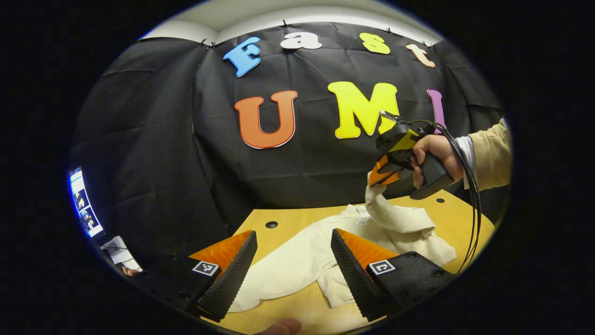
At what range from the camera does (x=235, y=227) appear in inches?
31.78

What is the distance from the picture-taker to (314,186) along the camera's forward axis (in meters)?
0.655

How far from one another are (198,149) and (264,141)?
38.3cm

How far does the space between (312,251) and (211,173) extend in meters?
0.649

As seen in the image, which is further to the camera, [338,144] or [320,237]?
[338,144]

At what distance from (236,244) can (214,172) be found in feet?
2.372

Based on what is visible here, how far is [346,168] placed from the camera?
0.610 meters

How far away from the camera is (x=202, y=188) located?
2.274 ft

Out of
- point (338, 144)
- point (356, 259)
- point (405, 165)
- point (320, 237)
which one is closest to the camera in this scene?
point (356, 259)

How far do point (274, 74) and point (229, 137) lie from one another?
0.421m

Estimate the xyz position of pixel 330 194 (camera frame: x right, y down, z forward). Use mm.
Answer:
(154, 126, 657)

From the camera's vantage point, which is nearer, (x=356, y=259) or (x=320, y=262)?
(x=356, y=259)

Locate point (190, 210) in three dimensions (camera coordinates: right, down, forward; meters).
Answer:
(-0.576, 0.247, 0.630)

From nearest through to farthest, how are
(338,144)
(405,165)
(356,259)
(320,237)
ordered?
(356,259) < (405,165) < (320,237) < (338,144)

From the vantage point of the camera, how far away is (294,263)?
0.339m

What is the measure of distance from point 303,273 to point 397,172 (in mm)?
381

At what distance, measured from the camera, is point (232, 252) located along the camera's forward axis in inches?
3.62

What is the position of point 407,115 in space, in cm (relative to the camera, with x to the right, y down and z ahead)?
(51.0, -28.8, 49.7)

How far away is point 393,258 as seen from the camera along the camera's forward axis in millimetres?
65

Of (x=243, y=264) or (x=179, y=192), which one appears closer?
(x=243, y=264)

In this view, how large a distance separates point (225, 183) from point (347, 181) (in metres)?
0.619

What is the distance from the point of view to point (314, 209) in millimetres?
669

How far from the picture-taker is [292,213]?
0.655 meters
